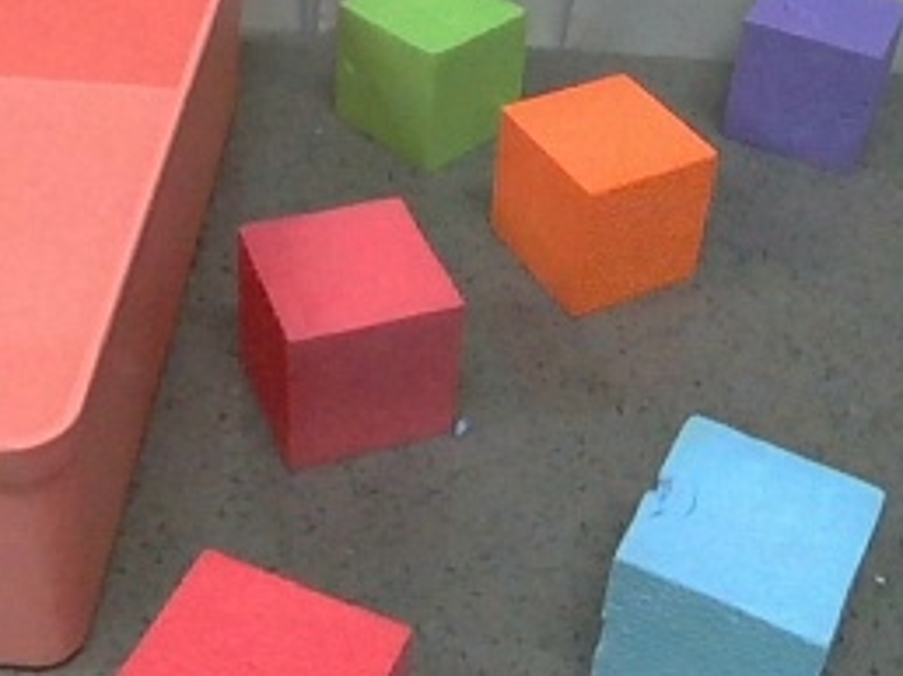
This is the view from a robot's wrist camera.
> Viewing this photo on a small screen that starts at the top and scrolls down, which of the blue block near column 750, row 534 or the orange cube near column 603, row 197 comes into view last?
the blue block
> Scanning the photo from the right edge inward, does the blue block near column 750, row 534 show up later than the orange cube near column 603, row 197?
no
> A person facing the same way as the camera: which side of the blue block near column 750, row 534 is the orange cube near column 603, row 197 on for them, right or left?
left
